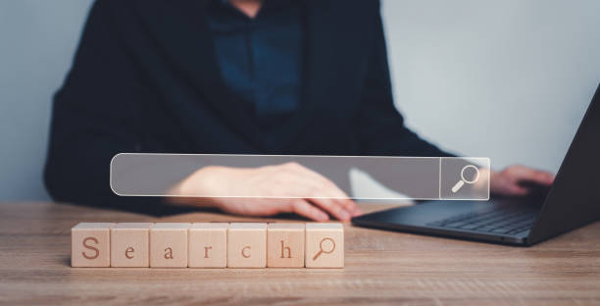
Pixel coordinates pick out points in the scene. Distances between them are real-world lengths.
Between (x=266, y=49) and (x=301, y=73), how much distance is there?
10 cm

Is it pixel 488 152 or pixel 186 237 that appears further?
pixel 488 152

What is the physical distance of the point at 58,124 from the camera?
875 millimetres

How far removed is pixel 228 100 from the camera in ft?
3.04

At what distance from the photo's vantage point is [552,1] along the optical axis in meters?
0.79

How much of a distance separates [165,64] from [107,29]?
151 millimetres

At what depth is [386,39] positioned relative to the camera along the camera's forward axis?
1061mm

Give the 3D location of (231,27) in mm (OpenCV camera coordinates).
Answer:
(-153, -280, 1002)

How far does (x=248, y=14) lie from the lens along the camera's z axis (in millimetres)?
1034

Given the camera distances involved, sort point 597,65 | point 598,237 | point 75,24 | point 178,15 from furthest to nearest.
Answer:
point 75,24
point 178,15
point 597,65
point 598,237

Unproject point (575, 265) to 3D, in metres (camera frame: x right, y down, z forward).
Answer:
(0.26, 0.11, 0.42)

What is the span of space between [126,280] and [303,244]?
151 millimetres

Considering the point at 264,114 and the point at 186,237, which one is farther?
the point at 264,114

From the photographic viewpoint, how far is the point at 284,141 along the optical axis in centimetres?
97

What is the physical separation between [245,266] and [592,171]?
390 mm

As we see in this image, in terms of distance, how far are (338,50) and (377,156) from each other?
0.24 meters

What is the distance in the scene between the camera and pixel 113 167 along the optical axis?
728 mm

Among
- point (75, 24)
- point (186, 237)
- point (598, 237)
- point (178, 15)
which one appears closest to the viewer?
point (186, 237)

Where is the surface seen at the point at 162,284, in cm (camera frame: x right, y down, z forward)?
(-11, 10, 35)

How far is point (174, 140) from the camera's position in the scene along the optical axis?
3.23 feet

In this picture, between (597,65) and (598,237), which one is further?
(597,65)

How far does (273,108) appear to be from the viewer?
39.4 inches

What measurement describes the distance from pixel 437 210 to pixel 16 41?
936 millimetres
